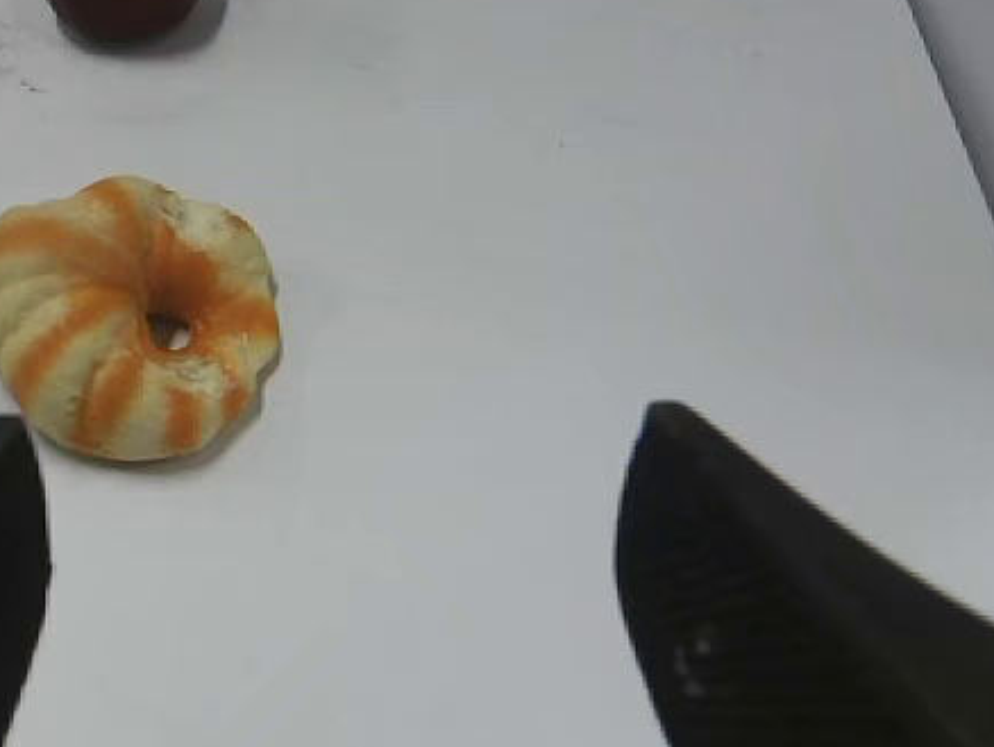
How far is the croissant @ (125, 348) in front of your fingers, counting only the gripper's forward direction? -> roughly 8.1 in
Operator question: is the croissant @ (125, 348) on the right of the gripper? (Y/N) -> N
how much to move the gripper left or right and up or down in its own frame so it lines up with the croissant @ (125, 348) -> left 2.5 in, down 3.6 in
